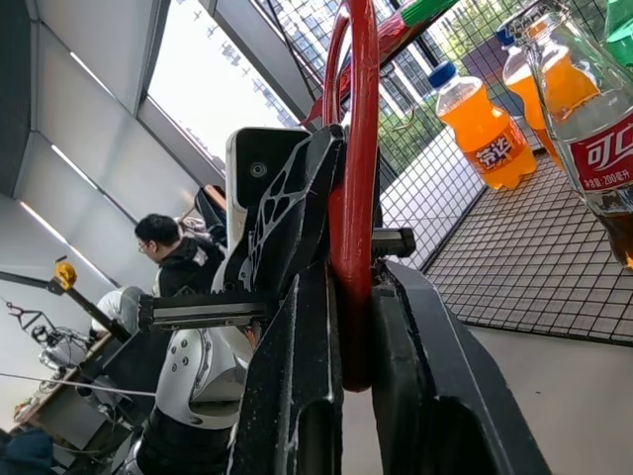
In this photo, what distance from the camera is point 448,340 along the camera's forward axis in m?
0.065

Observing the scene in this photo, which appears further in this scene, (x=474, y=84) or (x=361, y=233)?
(x=474, y=84)

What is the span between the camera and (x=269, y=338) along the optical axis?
7.0 centimetres

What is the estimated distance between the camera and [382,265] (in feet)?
0.285

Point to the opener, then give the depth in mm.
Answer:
(358,148), 79 mm

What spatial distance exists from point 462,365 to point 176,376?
0.760ft

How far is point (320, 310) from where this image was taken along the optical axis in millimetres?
72

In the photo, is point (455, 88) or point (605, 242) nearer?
point (605, 242)

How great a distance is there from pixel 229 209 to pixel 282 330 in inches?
5.13

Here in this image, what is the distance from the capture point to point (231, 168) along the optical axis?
193 millimetres

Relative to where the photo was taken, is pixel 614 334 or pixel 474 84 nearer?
pixel 614 334

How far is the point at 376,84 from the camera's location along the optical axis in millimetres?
80

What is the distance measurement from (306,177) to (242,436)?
0.070 metres

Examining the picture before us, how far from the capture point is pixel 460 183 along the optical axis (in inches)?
20.89

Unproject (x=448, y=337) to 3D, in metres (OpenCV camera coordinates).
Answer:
(0.023, 0.017, 0.065)

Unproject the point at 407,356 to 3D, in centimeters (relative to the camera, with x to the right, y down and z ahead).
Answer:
(1.5, 1.9, 6.2)

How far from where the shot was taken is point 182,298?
129 millimetres

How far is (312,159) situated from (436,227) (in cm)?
41.8
